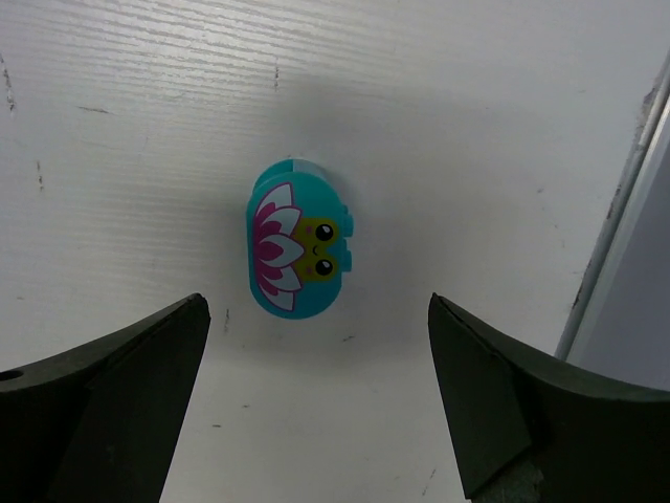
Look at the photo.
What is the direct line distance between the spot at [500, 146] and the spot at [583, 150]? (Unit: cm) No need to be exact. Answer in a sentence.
The actual distance between the spot at [500, 146] and the spot at [583, 150] is close to 4 cm.
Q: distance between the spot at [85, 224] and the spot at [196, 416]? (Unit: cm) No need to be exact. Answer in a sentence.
The actual distance between the spot at [85, 224] and the spot at [196, 416] is close to 12 cm.
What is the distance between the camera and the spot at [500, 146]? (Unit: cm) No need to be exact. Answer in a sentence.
The spot at [500, 146] has a depth from the camera of 19 cm.
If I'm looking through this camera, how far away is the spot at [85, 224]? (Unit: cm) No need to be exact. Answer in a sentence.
The z-distance from the camera to the spot at [85, 224] is 19 cm.
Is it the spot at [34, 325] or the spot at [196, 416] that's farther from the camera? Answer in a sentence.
Given the spot at [34, 325] and the spot at [196, 416], the farther one from the lens is the spot at [196, 416].
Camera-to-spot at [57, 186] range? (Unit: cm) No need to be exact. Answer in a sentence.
From the lens, the spot at [57, 186] is about 18 cm away.
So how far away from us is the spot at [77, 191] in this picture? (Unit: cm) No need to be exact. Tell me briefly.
The spot at [77, 191] sits 18 cm from the camera.
